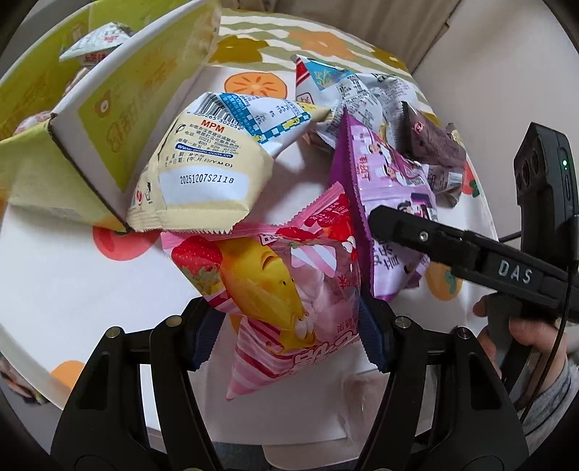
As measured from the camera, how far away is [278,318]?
0.082m

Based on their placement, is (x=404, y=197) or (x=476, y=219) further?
(x=476, y=219)

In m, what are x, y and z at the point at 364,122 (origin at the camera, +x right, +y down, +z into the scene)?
(0.065, -0.086, 0.170)

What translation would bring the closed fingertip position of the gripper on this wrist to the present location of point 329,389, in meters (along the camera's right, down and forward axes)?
(0.031, 0.094, 0.005)

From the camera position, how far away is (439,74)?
2.538 feet

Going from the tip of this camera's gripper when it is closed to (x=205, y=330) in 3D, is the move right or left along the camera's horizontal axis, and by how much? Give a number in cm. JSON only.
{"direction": "left", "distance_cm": 3.3}

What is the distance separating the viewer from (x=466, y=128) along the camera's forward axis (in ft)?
2.171

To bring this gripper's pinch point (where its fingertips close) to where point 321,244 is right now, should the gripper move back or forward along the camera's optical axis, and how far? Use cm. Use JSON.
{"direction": "back", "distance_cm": 3.6}

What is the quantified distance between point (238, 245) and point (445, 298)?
0.238m

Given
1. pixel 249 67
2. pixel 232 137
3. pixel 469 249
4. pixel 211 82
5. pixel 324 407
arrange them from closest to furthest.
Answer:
pixel 469 249 → pixel 232 137 → pixel 324 407 → pixel 211 82 → pixel 249 67

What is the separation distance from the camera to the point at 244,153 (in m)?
0.095

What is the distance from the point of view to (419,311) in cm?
18.2

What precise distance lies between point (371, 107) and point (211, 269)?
0.185 m

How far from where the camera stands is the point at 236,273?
0.258 ft

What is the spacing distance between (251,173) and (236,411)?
0.525ft

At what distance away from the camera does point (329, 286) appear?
9.2 centimetres

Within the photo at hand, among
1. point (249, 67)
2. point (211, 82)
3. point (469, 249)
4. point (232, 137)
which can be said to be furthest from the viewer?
point (249, 67)

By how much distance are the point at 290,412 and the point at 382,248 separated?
0.452 feet

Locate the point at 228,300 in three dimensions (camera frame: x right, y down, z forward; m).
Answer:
(-0.024, 0.030, 0.082)

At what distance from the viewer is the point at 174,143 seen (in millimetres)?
92

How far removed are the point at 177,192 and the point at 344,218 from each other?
0.080 metres

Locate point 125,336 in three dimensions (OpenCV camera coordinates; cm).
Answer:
(-6.6, 4.6, 6.3)

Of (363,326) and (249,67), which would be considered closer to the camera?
(363,326)

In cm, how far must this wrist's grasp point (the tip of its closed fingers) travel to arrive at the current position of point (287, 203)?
7.8

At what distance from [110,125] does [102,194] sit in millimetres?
45

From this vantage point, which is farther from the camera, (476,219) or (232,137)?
(476,219)

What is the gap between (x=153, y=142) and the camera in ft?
0.542
